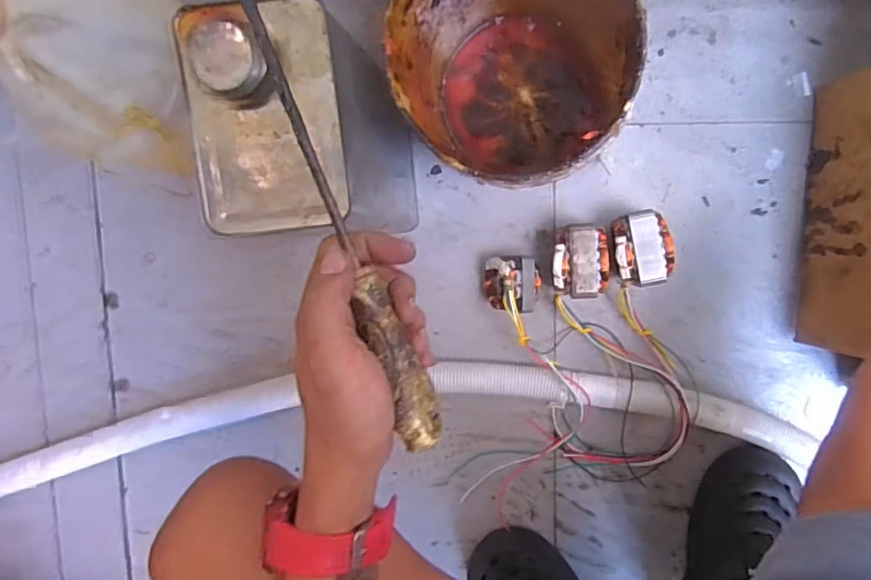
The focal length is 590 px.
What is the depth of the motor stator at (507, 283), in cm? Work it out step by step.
Endpoints: (480, 284), (541, 284)
Real span ~ 6.4 cm
Apparent span = 541 - 480 = 61 px
Distance from the camera = focal length * real span / apparent span = 590 * 6.4 / 61 = 61.9 cm
